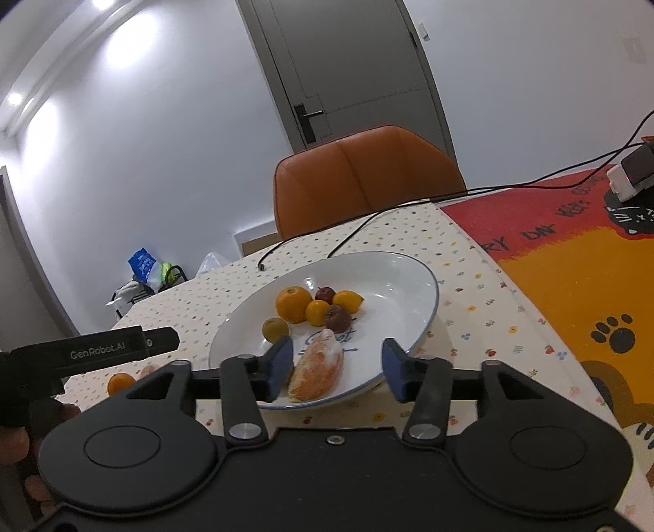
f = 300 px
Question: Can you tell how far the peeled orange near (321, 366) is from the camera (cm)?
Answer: I'd estimate 21.7cm.

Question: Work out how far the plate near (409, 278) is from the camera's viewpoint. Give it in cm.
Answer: That's 27.3cm.

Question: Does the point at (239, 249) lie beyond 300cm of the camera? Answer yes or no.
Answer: No

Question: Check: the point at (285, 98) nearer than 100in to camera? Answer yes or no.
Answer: Yes

